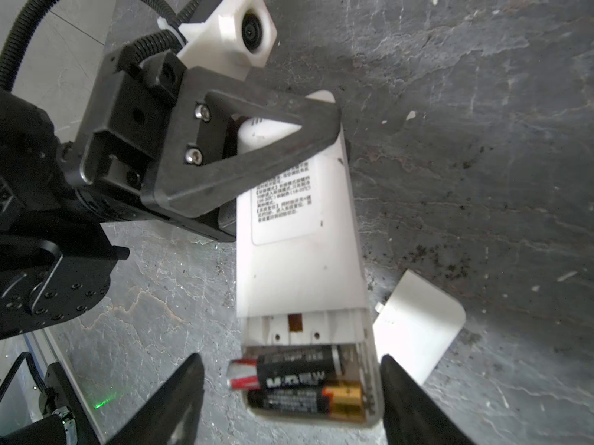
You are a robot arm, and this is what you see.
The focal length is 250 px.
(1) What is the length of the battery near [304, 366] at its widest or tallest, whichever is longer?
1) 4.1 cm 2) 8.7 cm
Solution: 1
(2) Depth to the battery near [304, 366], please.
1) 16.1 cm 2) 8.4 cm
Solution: 2
